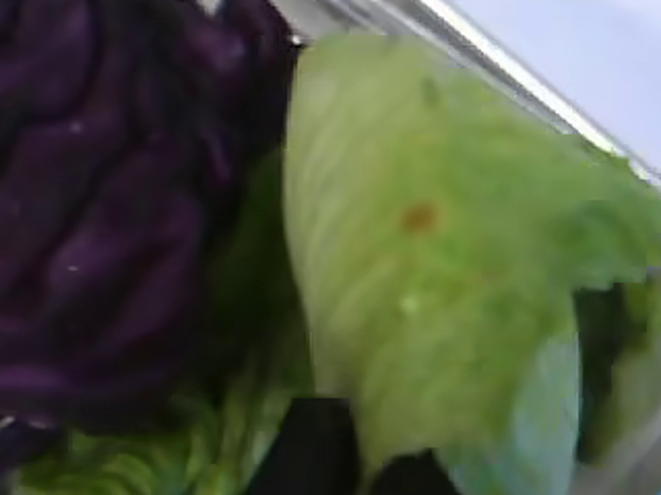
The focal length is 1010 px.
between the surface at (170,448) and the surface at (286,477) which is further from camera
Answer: the surface at (170,448)
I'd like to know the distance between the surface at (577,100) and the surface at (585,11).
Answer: 1.7cm
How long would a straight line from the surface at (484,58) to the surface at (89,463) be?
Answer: 9.8cm
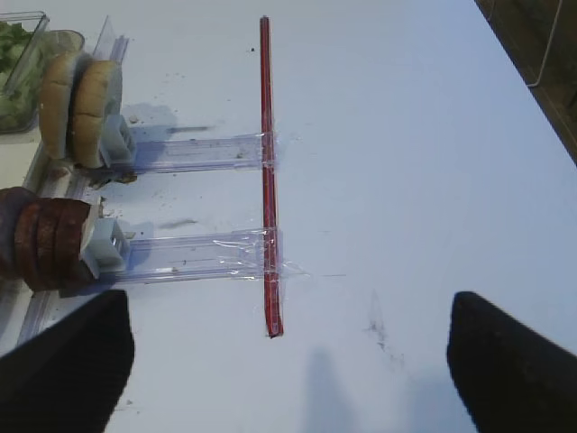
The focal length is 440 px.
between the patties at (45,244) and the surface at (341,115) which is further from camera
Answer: the surface at (341,115)
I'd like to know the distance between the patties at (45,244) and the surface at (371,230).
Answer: 23.3cm
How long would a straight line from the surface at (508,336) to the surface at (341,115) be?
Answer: 36.3cm
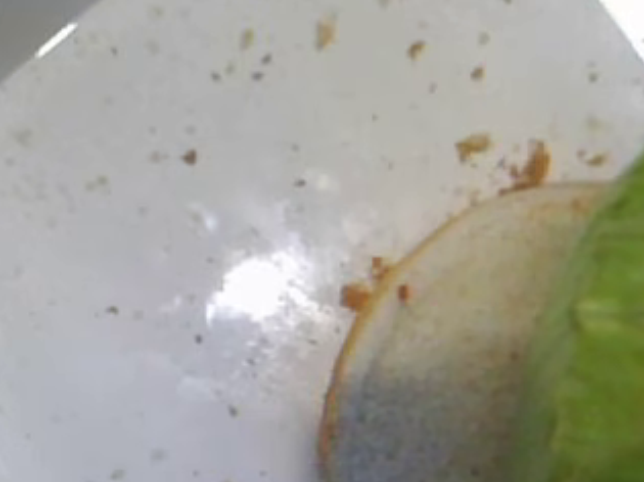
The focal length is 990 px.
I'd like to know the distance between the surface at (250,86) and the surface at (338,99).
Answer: 1.7cm
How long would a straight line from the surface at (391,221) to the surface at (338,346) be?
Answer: 2.6cm
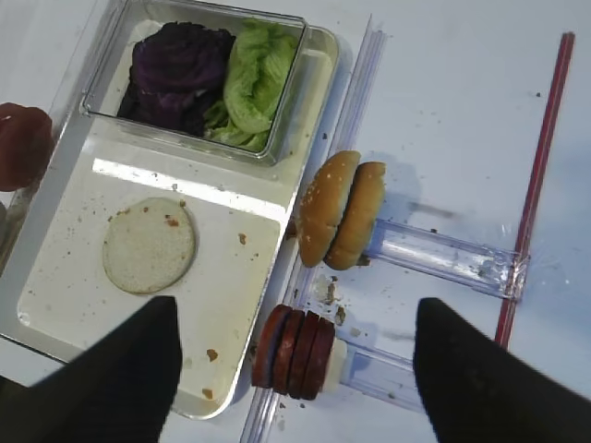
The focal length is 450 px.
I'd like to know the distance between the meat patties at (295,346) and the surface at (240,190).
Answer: 16.6cm
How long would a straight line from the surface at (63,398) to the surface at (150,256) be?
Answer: 36.7cm
